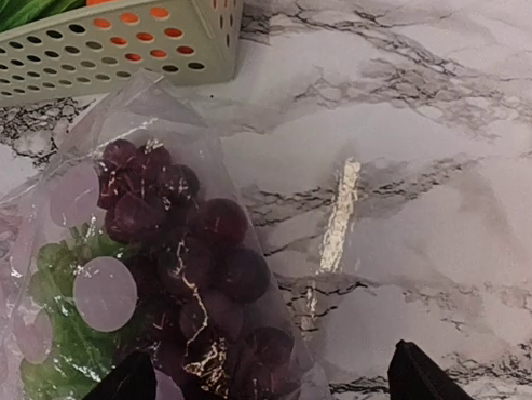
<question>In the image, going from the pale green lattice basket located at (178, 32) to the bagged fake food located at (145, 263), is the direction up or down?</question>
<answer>down</answer>
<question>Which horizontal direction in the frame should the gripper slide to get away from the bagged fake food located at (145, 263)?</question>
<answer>right</answer>
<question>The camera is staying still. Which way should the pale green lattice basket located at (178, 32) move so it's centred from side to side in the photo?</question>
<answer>right</answer>
